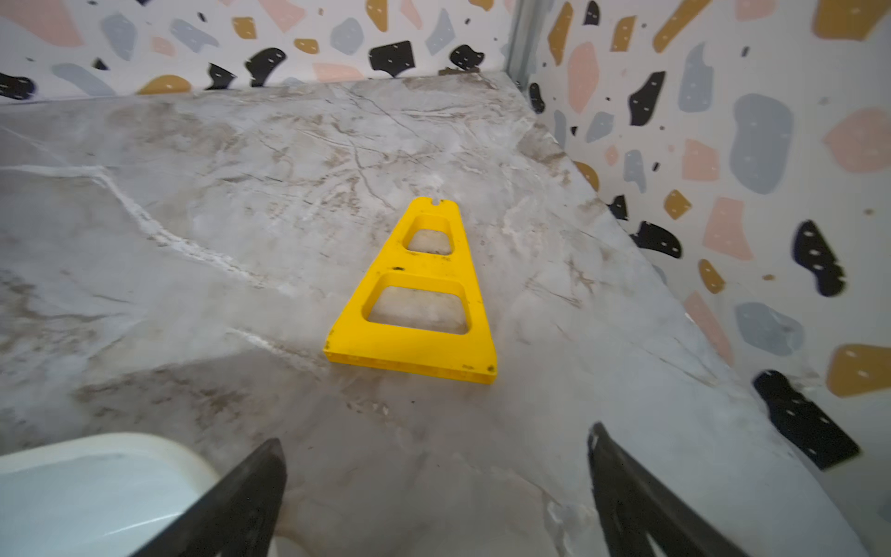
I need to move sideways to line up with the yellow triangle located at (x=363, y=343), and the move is 43 mm left.
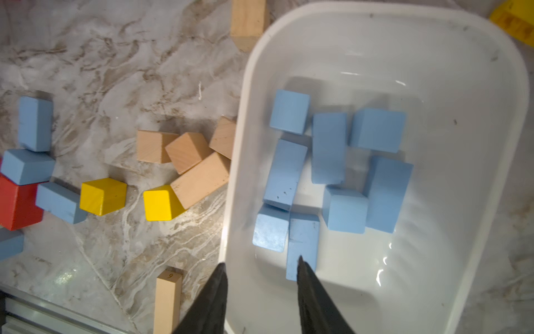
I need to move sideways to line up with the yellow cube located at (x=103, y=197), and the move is 175 mm left.
